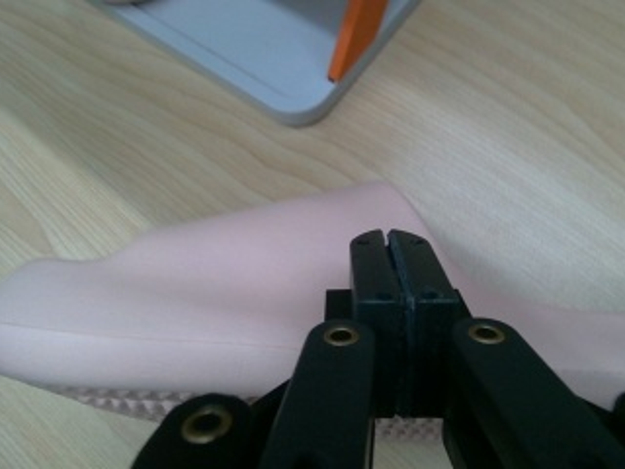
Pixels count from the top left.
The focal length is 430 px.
Q: What depth does the camera see point [608, 303] at?
A: Maybe 19.0 cm.
Q: How far is the orange post seen at [358, 32] to point [563, 159]?
A: That's roughly 12.7 cm.
Q: How far is point [258, 147] from where the picture was taken?
A: It's 23.9 cm away.
Q: From the camera, how far is the orange post seen at [358, 32]?
A: About 21.5 cm.
Q: How far is point [323, 157] to point [608, 303]?
A: Best guess: 16.0 cm.
Q: Checking: how far is point [221, 198] from my camera right now?
A: Somewhere near 23.3 cm.
